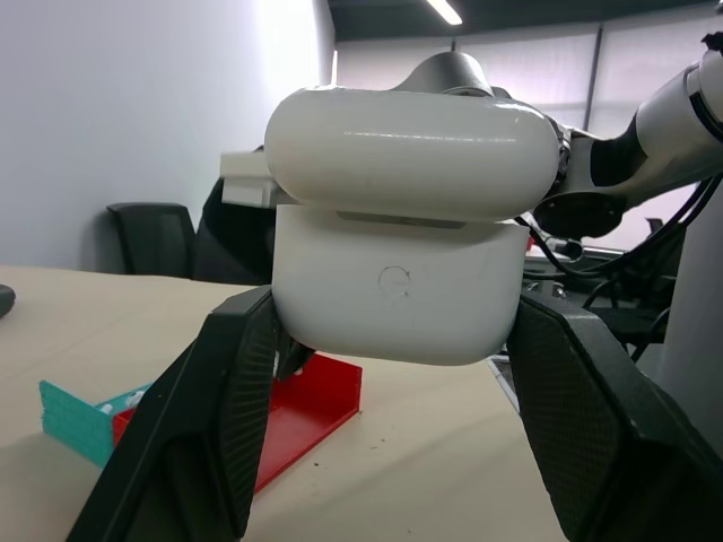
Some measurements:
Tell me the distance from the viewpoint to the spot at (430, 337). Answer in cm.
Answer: 8.6 cm
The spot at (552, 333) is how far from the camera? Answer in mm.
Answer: 76 mm
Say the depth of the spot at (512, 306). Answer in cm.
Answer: 8.6 cm
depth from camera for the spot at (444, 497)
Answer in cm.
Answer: 25.9 cm
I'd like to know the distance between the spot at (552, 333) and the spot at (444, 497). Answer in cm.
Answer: 22.0 cm
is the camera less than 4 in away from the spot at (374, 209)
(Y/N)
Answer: Y
